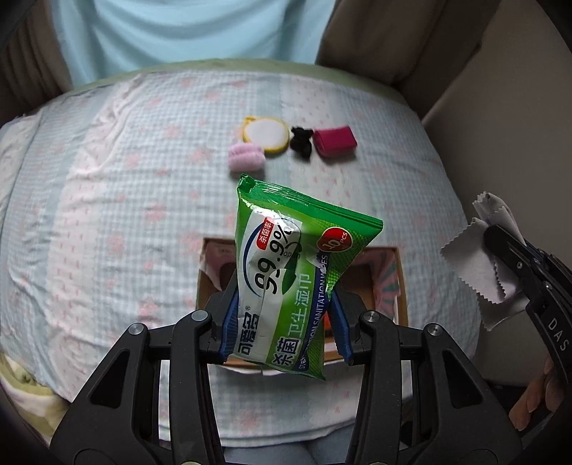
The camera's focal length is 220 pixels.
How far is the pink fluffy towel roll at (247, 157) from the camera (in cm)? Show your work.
True size ≈ 7.1 cm
Opposite edges: (228, 157), (265, 157)
Apparent size = 265 - 228 = 37 px
Distance = focal length · true size / apparent size = 220 · 7.1 / 37 = 42.2 cm
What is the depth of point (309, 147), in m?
0.462
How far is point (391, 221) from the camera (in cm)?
46.0
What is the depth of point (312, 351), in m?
0.096
